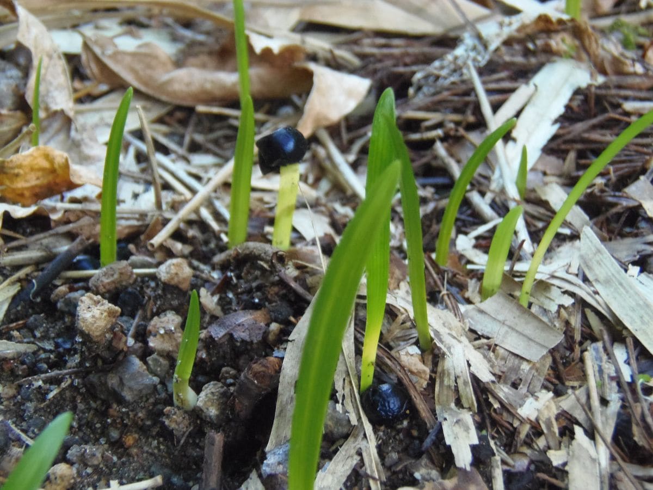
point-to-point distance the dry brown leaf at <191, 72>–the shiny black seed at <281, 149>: 2 inches
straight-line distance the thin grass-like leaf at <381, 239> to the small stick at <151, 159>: 2 inches
